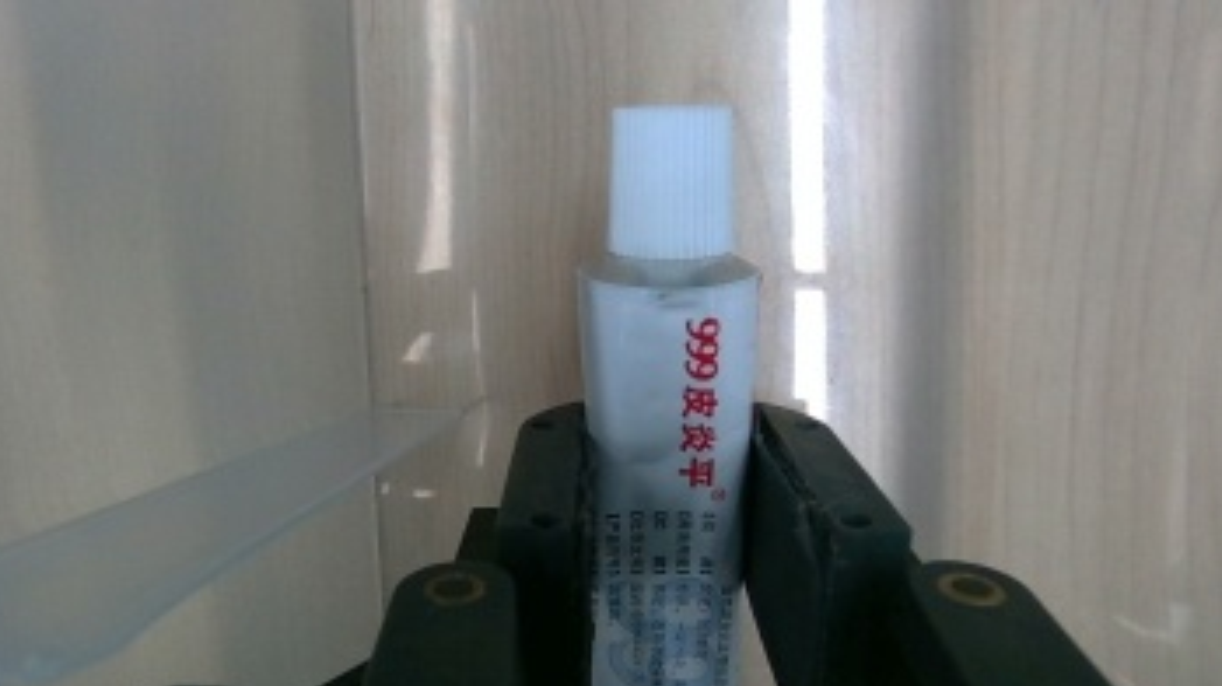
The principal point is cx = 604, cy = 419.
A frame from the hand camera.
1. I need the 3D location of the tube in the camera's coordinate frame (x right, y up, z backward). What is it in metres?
(0.006, -0.006, -0.088)
